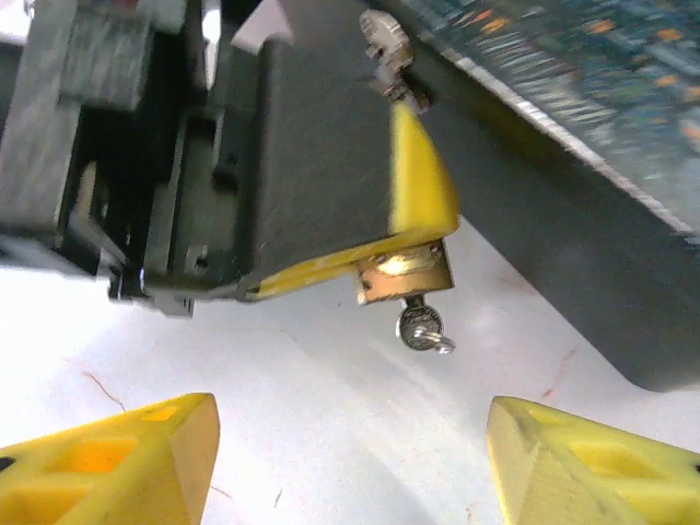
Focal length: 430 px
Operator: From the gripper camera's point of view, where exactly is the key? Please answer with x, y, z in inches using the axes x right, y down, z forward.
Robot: (0.9, 0.8, 5.0)
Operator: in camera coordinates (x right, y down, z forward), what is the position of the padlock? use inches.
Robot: (0.6, 0.1, 4.9)
